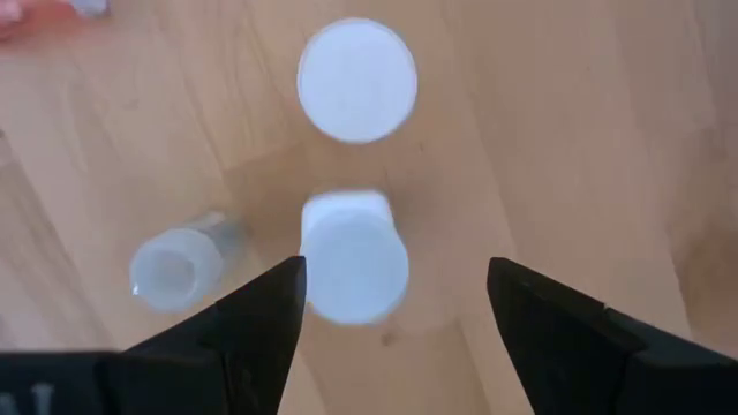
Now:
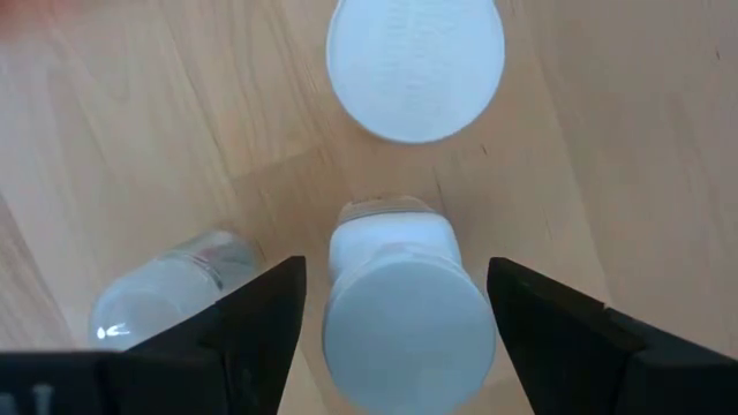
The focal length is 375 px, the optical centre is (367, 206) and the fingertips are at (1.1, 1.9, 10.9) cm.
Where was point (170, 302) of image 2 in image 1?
[190, 260]
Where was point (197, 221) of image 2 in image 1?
[195, 205]
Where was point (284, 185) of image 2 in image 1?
[265, 175]
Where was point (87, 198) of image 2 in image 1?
[103, 189]
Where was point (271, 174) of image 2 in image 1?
[255, 166]
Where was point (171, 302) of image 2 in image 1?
[190, 260]
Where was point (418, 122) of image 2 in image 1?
[360, 125]
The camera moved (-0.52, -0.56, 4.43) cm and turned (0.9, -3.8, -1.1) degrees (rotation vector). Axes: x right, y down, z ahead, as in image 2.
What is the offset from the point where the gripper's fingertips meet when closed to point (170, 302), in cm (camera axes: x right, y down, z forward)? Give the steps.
In image 1: (190, 260)
Lens distortion: small
Without the rotation = (190, 260) rotated by (-0.9, 3.8, 1.1) degrees = (218, 261)
Disparity in x = 218 − 170 = 48 px
Pixels from centre = 218 − 367 = -149 px
Depth = (focal length × move right − pixels from centre × move ahead) ÷ disparity = (375 × (-0.52) − (-149) × 4.43) ÷ 48 = (-195 − (-660.07)) ÷ 48 = 465.07 ÷ 48 = 9.7 cm
Right of the camera = (x − centre x) × depth ÷ focal length = (170 − 367) × 9.7 ÷ 375 = -5.1 cm
Down from the camera = (y − centre y) × depth ÷ focal length = (302 − 206) × 9.7 ÷ 375 = 2.5 cm
Offset = (right, down, depth) − fingertips = (-5.1, 2.5, 9.7) − (1.1, 1.9, 10.9) = (-6.2, 0.6, -1.2) cm
Would the fingertips close on that exact spot? no
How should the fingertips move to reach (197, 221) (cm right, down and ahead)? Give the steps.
In image 1: (195, 205)
Lens distortion: small
Without the rotation = (195, 205) rotated by (-0.9, 3.8, 1.1) degrees = (224, 208)
Disparity in x = 224 − 197 = 27 px
Pixels from centre = 224 − 367 = -143 px
Depth = (focal length × move right − pixels from centre × move ahead) ÷ disparity = (375 × (-0.52) − (-143) × 4.43) ÷ 27 = (-195 − (-633.49)) ÷ 27 = 438.49 ÷ 27 = 16.2 cm
Right of the camera = (x − centre x) × depth ÷ focal length = (197 − 367) × 16.2 ÷ 375 = -7.3 cm
Down from the camera = (y − centre y) × depth ÷ focal length = (221 − 206) × 16.2 ÷ 375 = 0.6 cm
Offset = (right, down, depth) − fingertips = (-7.3, 0.6, 16.2) − (1.1, 1.9, 10.9) = (-8.4, -1.3, 5.3) cm
Would the fingertips close on that exact spot? no
